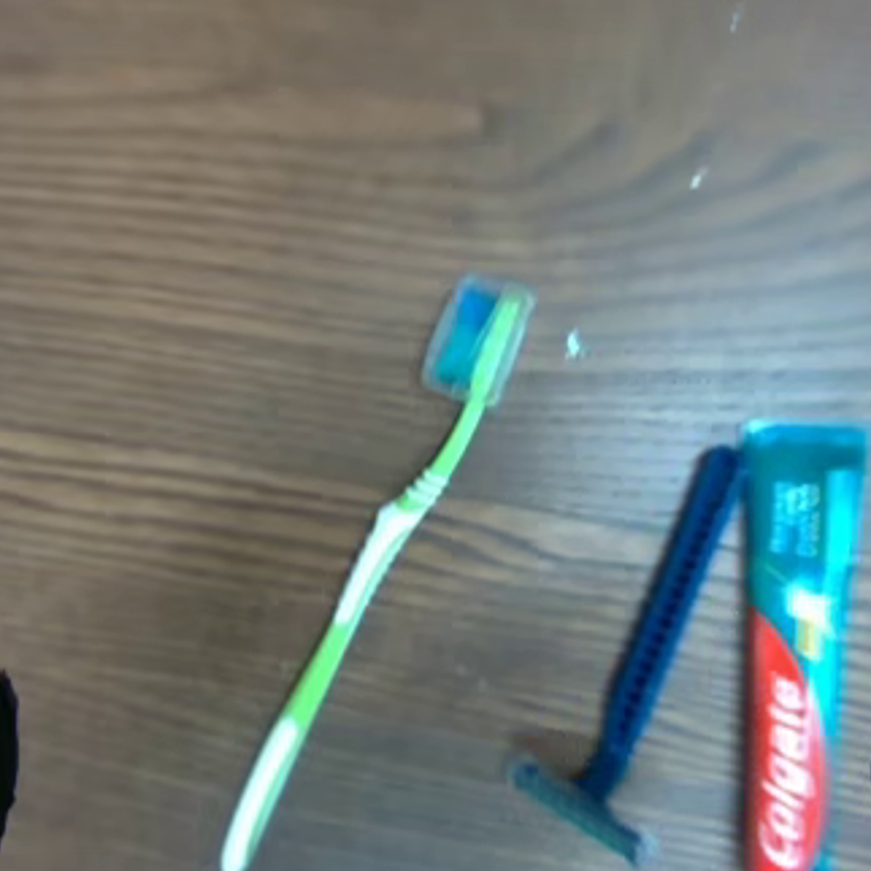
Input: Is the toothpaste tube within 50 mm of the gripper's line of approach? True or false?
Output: false
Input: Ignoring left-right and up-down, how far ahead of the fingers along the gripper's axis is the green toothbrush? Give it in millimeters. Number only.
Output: 173
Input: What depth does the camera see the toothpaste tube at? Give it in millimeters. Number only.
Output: 247
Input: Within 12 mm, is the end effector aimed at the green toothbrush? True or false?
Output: false
